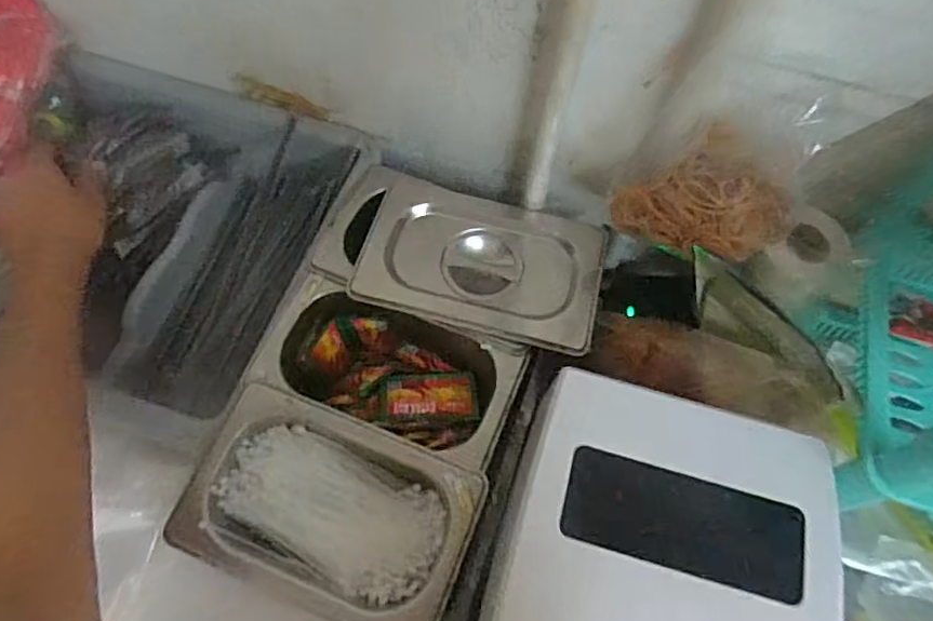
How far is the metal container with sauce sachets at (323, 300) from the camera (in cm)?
48.0
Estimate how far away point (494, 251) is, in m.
0.492
